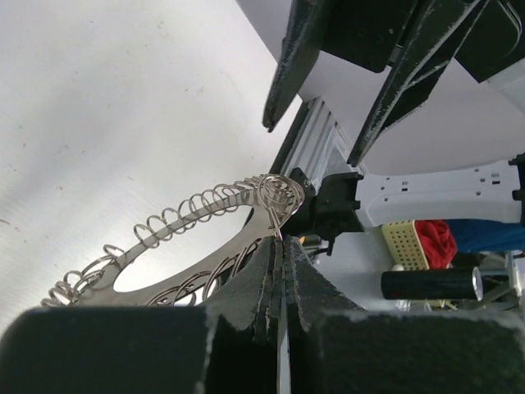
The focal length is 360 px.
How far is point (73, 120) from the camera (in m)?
0.359
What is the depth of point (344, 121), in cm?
81.1
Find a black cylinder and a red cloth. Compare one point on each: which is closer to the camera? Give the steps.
Black cylinder: at (434, 283), depth: about 77.9 cm
Red cloth: at (435, 238), depth: about 97.5 cm
Depths: 77.9 < 97.5
Closer to the camera: black cylinder
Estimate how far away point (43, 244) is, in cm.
32.1
